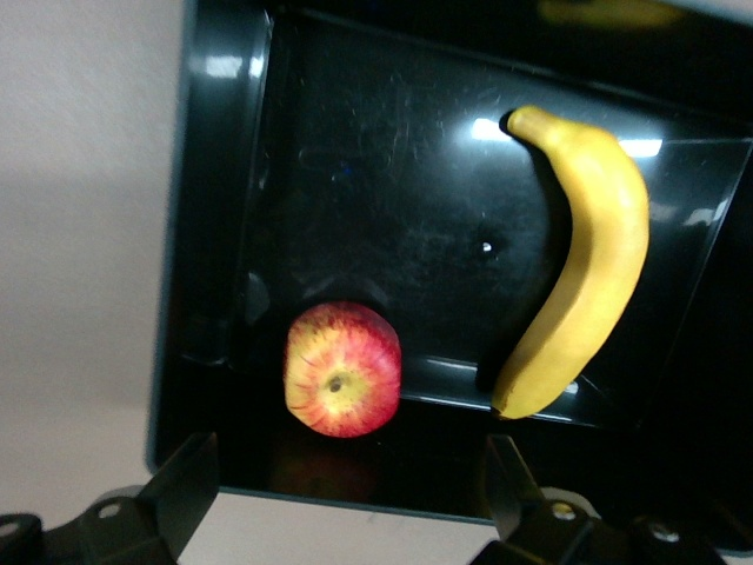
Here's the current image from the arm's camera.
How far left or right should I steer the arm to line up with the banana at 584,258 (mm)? 129 mm right
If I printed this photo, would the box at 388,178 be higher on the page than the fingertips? yes
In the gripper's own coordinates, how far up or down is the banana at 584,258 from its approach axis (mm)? 70 mm up
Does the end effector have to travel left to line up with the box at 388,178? no
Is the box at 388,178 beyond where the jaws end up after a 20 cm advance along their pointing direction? no
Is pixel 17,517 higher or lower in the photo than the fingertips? lower
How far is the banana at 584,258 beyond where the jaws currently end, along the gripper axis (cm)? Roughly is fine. about 11 cm
